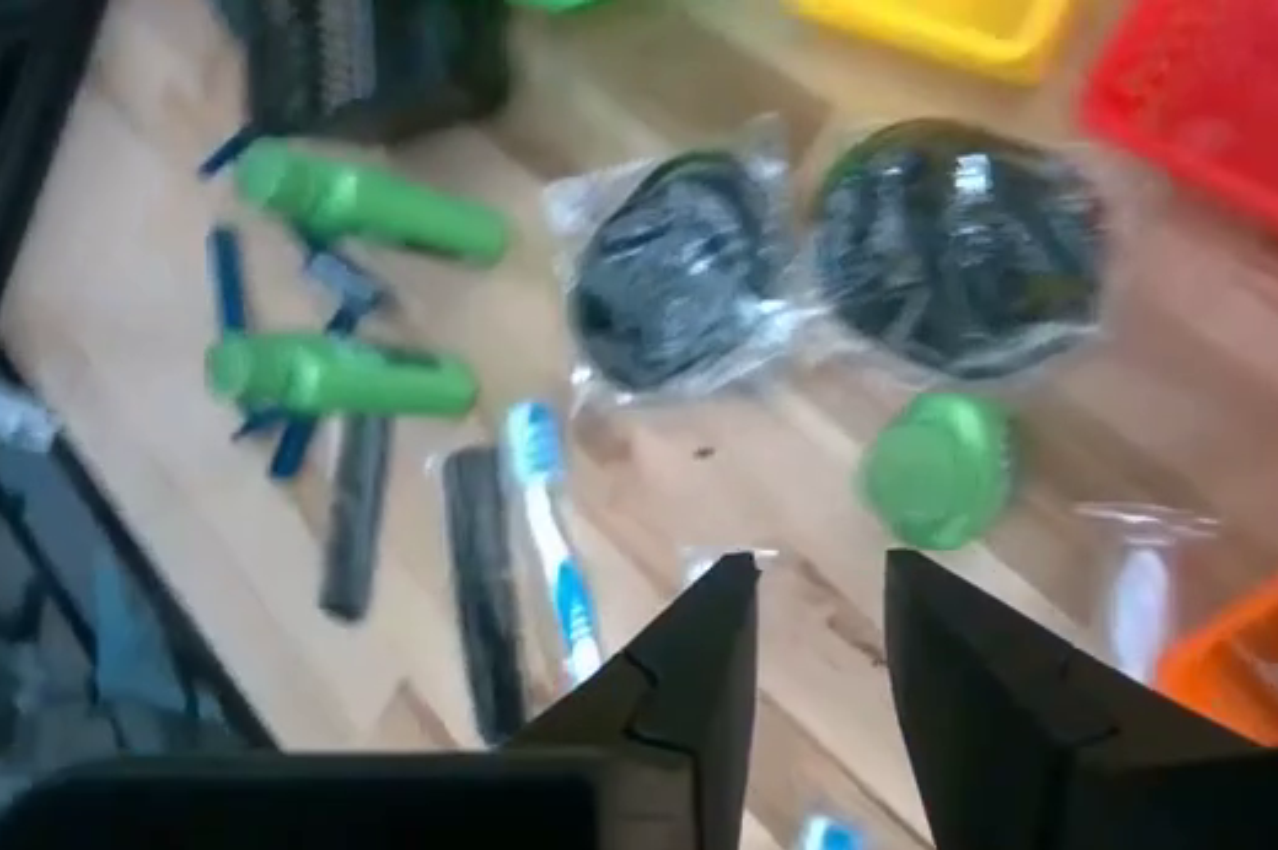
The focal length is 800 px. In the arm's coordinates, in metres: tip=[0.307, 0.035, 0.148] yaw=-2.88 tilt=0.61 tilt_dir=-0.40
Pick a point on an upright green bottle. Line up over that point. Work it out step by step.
Upright green bottle: at (937, 467)
Spot straight below the gripper: (968, 529)
Offset right in the picture ≈ -0.004 m
Offset up in the picture ≈ 0.013 m
Picture right, in the arm's axes = (cos(yaw), sin(yaw)) = (cos(-2.88), sin(-2.88)) = (-0.966, -0.259)
Picture up, in the arm's axes = (-sin(yaw), cos(yaw)) = (0.259, -0.966)
Move = offset right * picture right + offset up * picture up = -0.004 * (-0.966, -0.259) + 0.013 * (0.259, -0.966) = (0.007, -0.012) m
New position = tip + move = (0.307, 0.035) + (0.007, -0.012) = (0.314, 0.023) m
Distance to move = sqrt(0.007^2 + (-0.012)^2) = 0.014 m
Already lined up (within 0.02 m)? 0.014 < 0.02, so yes
